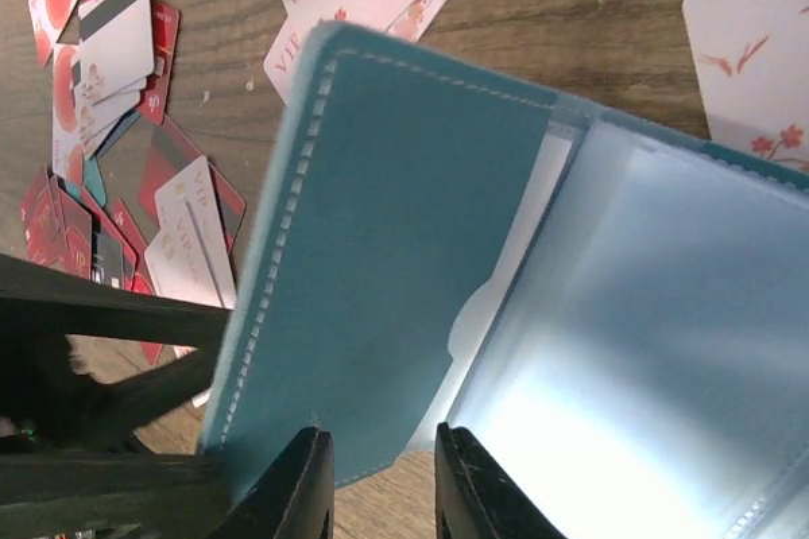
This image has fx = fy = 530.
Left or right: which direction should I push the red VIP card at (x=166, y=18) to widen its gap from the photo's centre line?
Left
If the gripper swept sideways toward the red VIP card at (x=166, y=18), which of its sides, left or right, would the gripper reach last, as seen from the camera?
Left
